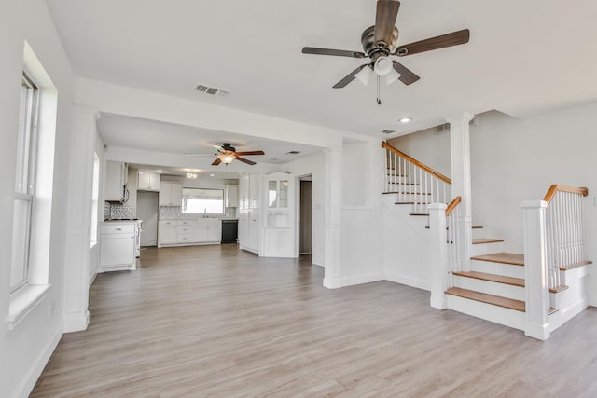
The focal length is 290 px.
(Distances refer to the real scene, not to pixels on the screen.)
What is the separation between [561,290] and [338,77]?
3179mm

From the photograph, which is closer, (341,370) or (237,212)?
(341,370)

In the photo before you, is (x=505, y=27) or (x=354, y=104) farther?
(x=354, y=104)

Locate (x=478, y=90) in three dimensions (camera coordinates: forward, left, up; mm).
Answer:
(3186, -1996, 1196)

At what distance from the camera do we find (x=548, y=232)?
302 centimetres

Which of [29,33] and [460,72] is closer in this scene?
[29,33]

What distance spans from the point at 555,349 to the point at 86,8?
4538 mm

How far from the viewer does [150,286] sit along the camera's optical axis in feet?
14.7

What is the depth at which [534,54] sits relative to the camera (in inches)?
96.4

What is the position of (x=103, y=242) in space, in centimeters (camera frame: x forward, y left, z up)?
(541, 367, -82)

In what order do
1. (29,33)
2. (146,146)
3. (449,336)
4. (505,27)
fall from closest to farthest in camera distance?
(29,33) → (505,27) → (449,336) → (146,146)

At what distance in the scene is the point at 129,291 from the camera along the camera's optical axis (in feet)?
13.8

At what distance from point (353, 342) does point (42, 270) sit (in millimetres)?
2620

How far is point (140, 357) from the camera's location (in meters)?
2.33

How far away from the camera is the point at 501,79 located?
2918 mm

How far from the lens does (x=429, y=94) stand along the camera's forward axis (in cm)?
329

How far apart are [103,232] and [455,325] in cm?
582

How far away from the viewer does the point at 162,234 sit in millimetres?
9070

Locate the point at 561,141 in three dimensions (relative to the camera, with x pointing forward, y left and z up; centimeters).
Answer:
(388, -353, 78)

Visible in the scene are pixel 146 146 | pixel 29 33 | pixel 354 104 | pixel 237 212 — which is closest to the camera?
pixel 29 33

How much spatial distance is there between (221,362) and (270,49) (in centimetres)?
256

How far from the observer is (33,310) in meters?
1.95

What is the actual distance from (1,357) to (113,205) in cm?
625
